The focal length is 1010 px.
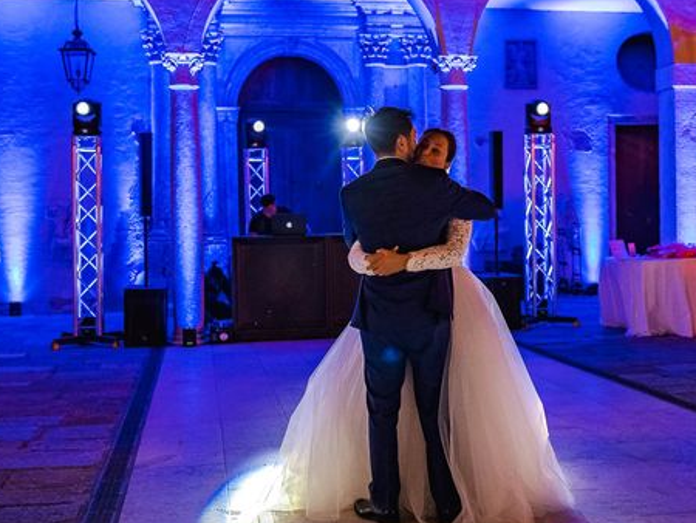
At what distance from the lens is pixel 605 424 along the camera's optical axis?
5.86 meters

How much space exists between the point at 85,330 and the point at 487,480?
685 cm

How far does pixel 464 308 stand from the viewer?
3.96 metres

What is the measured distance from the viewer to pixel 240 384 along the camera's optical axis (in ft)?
25.0

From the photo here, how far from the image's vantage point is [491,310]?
13.2 ft

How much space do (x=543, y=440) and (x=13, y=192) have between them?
1051 centimetres

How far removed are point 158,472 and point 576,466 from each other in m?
2.04

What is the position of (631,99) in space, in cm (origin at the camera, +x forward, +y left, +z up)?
(1482, -420, 239)

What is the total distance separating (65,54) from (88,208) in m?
1.94

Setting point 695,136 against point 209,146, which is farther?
point 209,146

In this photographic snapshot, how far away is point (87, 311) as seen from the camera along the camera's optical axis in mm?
11019

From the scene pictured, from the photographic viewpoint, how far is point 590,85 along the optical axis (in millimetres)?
14750

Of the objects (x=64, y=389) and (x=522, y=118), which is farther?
(x=522, y=118)

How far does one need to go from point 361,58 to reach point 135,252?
4.08 meters

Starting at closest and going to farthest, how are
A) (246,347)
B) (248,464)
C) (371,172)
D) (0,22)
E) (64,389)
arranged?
(371,172), (248,464), (64,389), (246,347), (0,22)

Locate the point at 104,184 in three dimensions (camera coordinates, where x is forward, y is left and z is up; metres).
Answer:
(13.38, 3.20, 1.01)

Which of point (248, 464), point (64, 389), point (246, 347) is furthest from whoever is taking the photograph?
point (246, 347)

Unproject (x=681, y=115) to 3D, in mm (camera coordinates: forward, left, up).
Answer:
(10689, -3559, 1560)

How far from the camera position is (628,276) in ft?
32.6

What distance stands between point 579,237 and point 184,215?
6676mm

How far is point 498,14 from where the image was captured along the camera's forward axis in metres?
14.5

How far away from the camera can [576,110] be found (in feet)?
48.2

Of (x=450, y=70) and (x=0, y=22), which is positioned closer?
(x=450, y=70)
